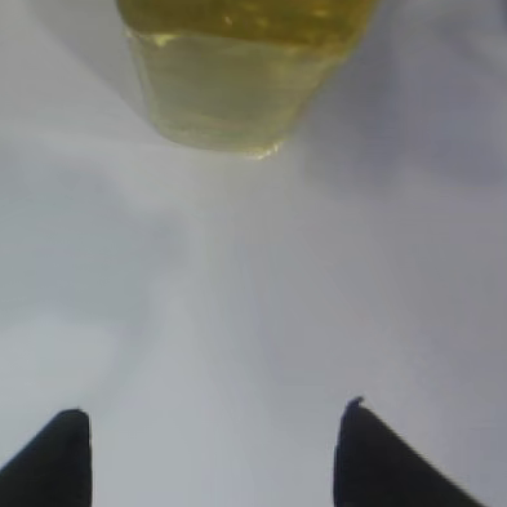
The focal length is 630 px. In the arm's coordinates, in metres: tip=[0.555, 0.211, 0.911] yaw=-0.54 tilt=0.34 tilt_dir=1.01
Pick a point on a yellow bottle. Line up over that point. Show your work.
Yellow bottle: at (231, 66)
Going straight down, the gripper lands at: (205, 352)
Offset right in the picture ≈ 0.005 m
Offset up in the picture ≈ 0.083 m
Picture right, in the arm's axes = (cos(yaw), sin(yaw)) = (cos(-0.54), sin(-0.54)) = (0.858, -0.514)
Picture up, in the arm's axes = (-sin(yaw), cos(yaw)) = (0.514, 0.858)
Move = offset right × picture right + offset up × picture up = 0.005 × (0.858, -0.514) + 0.083 × (0.514, 0.858) = (0.047, 0.069) m
Target = tip + move = (0.555, 0.211) + (0.047, 0.069) = (0.602, 0.280) m
Length of the move = √(0.047² + 0.069²) = 0.083 m
Lined up already (within 0.02 m)? 0.083 ≥ 0.02, so no
